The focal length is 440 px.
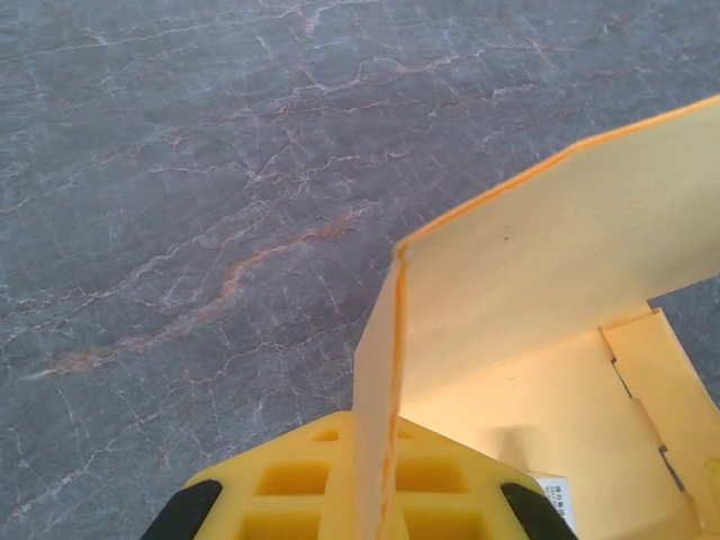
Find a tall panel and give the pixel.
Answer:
(563, 249)

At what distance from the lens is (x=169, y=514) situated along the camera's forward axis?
0.187 feet

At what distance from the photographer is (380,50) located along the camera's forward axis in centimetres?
30.7

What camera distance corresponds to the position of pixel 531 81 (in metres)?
0.311

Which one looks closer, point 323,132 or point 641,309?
point 641,309

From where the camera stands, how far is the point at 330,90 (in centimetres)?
28.7

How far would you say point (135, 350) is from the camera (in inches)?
8.22

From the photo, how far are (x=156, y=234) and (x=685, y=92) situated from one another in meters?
0.379

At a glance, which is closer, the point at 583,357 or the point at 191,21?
the point at 583,357

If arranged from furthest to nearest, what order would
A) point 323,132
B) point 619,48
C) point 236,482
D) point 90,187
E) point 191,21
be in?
point 619,48, point 191,21, point 323,132, point 90,187, point 236,482

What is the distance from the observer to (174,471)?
0.191 m

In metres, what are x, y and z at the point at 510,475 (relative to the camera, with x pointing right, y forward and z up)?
(0.023, 0.066, -0.031)

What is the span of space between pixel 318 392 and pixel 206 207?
11.7 cm

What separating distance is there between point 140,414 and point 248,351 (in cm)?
5.4

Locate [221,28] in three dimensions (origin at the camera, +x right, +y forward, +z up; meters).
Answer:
(-0.091, 0.298, 0.164)

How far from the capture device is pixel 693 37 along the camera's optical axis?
35.2cm

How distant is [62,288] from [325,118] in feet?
0.572

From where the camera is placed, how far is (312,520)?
5.9 centimetres
